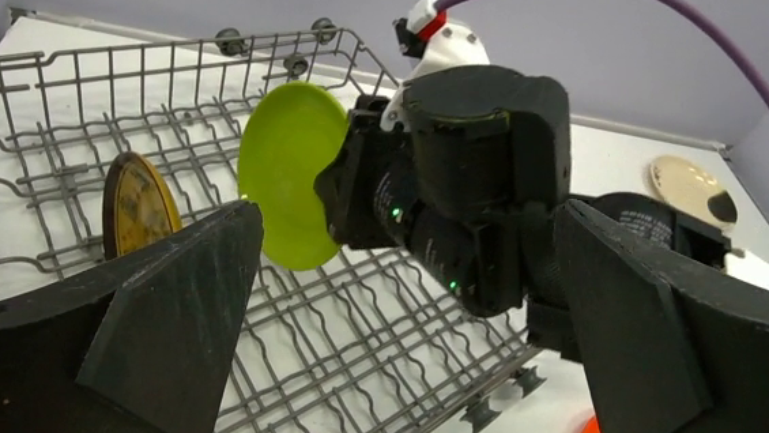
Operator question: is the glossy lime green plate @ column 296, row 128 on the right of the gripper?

nope

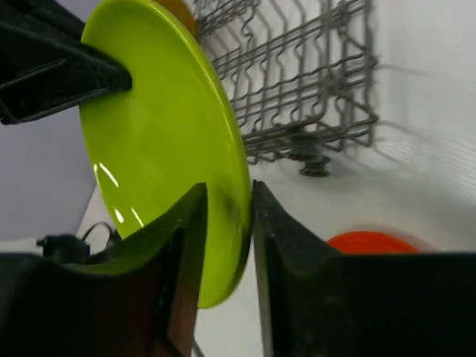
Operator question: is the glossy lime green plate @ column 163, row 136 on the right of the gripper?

nope

